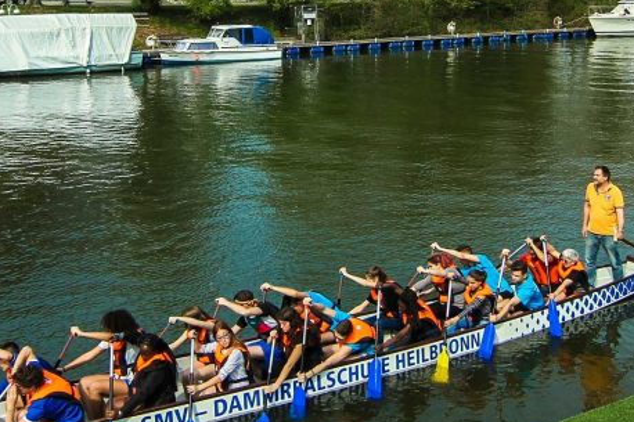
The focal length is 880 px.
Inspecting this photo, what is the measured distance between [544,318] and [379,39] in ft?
189

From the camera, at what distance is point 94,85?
46.6 metres

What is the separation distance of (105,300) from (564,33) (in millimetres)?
71372

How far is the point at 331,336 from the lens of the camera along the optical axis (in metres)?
13.5

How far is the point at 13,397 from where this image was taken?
35.3ft

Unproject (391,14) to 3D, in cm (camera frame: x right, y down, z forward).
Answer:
(607, -1643, 7435)

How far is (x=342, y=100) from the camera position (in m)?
41.5

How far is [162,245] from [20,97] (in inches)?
999

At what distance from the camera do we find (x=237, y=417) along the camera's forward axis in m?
12.3

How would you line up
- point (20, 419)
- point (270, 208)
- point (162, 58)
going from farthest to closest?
point (162, 58), point (270, 208), point (20, 419)

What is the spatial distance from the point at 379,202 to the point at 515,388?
9.78 metres

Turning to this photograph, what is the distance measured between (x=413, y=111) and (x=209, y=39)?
22.3 meters

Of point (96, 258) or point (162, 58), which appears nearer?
point (96, 258)

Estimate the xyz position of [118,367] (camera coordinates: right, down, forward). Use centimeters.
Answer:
(-286, 226, 1249)

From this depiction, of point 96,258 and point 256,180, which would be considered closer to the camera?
point 96,258

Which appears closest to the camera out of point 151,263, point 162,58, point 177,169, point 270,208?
point 151,263

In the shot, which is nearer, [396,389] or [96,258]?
[396,389]

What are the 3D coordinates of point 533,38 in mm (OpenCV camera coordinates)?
(18483, -14977, 78491)

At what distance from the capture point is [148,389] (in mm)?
11394

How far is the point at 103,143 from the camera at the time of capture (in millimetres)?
30437

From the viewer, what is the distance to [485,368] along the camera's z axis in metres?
14.5

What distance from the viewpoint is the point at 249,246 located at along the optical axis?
1939cm

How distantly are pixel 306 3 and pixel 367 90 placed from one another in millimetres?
28576
